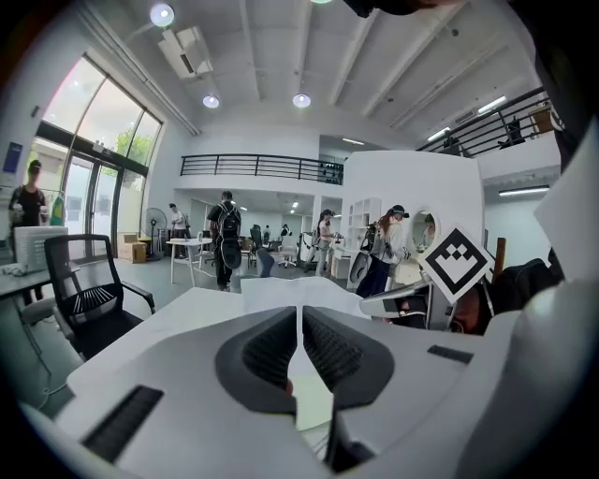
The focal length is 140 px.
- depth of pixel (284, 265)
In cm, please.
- 449.1cm.
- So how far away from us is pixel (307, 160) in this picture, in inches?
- 202.7in.
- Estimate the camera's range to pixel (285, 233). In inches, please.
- 305.2in.
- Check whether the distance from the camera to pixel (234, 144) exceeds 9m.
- No.
